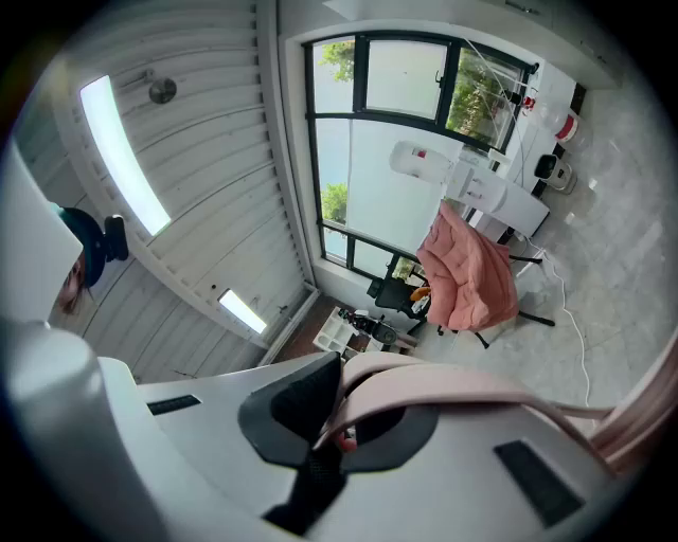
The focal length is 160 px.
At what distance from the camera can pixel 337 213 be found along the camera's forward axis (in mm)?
2734

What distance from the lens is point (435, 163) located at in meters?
1.029

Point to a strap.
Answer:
[457,386]

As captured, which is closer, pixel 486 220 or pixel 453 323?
pixel 453 323

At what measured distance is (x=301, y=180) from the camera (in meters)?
2.155

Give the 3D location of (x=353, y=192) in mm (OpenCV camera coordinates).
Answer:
(126, -1251, 2260)

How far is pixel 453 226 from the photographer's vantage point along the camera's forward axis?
3.188 feet

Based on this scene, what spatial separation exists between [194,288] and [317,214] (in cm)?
231.2

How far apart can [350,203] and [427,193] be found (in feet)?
3.865

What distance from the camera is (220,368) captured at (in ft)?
7.830

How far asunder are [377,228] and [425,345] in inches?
86.47

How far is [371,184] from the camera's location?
203.9cm

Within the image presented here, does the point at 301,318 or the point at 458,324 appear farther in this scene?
the point at 301,318

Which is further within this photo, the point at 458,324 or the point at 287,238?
the point at 287,238

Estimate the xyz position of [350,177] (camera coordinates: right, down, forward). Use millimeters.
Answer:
(75, -1407, 2104)

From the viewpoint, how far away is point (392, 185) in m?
1.903

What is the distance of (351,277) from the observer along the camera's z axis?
3.471m

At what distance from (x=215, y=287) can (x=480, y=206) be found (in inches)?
122.62
